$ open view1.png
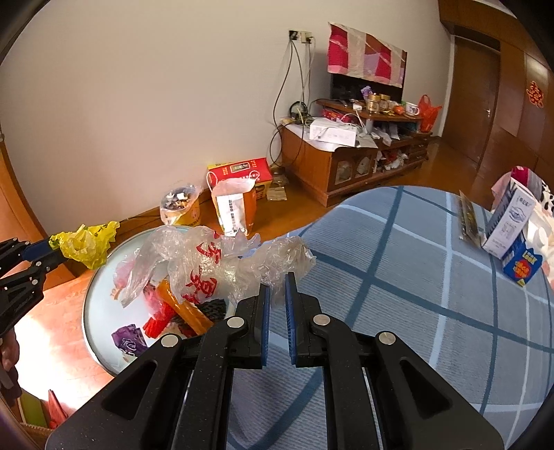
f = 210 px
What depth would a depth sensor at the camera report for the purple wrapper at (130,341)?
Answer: Roughly 219 millimetres
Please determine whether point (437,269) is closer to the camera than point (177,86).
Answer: Yes
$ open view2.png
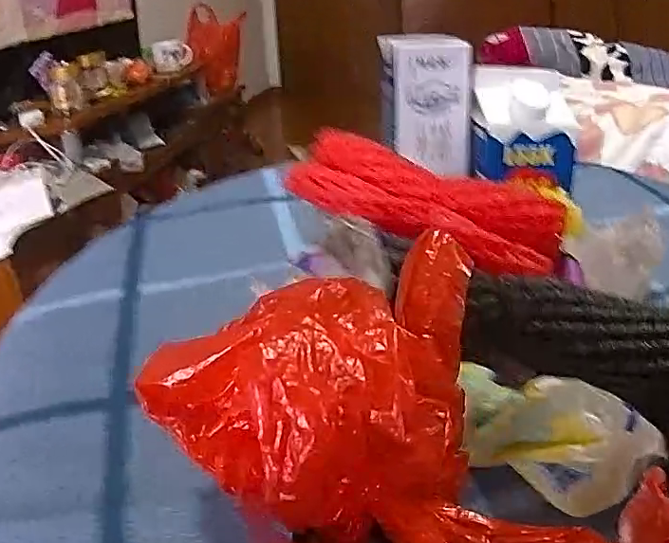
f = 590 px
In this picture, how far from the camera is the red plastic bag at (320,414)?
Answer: Roughly 88 millimetres
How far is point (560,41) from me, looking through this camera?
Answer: Roughly 1554 millimetres
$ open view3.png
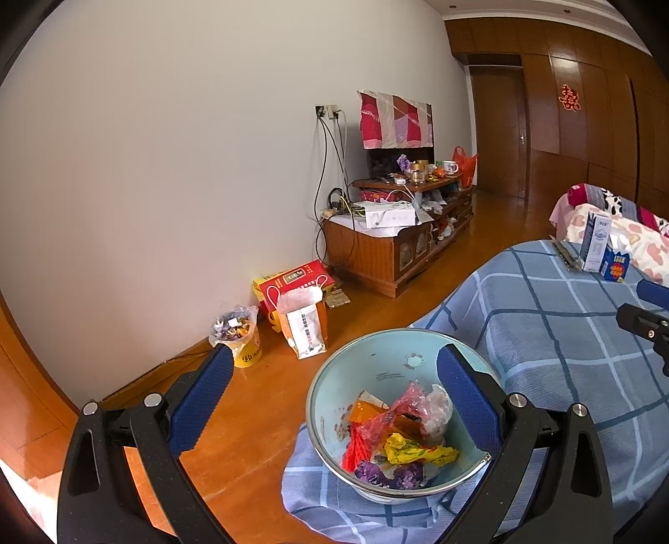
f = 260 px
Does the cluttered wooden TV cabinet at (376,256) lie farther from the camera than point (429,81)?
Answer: No
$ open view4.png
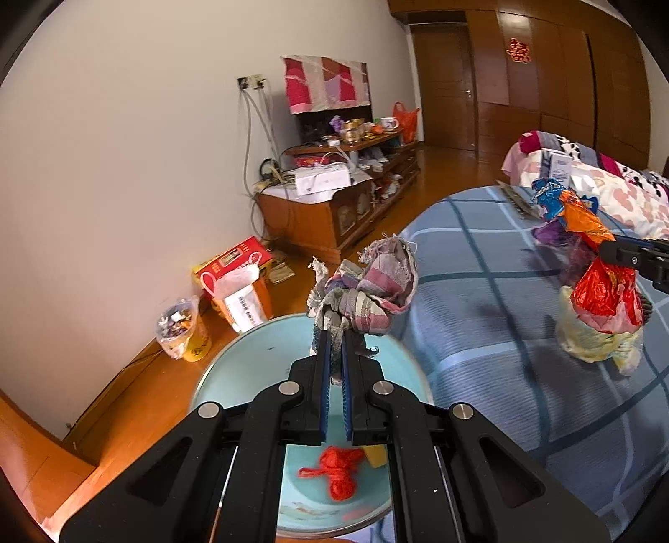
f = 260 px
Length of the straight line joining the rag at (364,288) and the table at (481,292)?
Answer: Roughly 182 millimetres
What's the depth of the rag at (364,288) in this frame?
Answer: Roughly 132 millimetres
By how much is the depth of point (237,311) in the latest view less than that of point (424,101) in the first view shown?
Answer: 433 millimetres
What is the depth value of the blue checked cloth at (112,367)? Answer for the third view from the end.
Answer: Roughly 274 millimetres
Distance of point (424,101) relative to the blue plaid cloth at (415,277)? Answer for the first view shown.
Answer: Roughly 2082 millimetres
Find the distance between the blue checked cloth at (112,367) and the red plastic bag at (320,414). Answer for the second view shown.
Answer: Roughly 216 millimetres
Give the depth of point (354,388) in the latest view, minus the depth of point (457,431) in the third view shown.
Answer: -203 millimetres
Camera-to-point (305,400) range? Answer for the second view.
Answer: Roughly 90 millimetres
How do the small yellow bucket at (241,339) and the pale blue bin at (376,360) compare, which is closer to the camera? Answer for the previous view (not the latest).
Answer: The pale blue bin
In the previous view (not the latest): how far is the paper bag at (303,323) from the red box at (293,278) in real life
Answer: Roughly 275 millimetres
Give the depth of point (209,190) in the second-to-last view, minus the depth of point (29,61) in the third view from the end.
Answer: -414 millimetres
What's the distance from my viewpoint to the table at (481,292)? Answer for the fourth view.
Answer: Roughly 246 millimetres
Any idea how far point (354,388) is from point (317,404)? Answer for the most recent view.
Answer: Roughly 14 millimetres
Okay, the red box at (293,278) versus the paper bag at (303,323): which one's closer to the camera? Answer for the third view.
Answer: The paper bag
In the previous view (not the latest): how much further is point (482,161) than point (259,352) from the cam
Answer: Roughly 2214 millimetres
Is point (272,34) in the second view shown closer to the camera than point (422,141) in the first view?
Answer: No
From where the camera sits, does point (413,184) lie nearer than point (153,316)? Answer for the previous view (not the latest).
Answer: No
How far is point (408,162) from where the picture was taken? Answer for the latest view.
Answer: Roughly 1932 millimetres
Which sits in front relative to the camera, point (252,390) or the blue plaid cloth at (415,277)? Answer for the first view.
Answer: Point (252,390)
